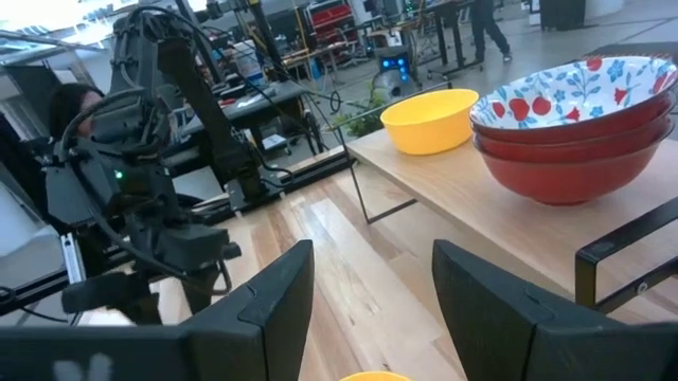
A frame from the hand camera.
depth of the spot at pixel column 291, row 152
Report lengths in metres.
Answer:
3.583
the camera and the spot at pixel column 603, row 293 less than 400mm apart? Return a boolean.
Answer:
True
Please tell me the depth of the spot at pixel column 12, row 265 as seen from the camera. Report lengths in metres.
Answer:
2.854
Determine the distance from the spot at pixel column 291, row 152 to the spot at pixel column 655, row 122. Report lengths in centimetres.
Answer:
347.9
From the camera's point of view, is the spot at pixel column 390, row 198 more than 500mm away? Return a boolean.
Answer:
True
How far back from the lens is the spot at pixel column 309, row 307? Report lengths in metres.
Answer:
0.097
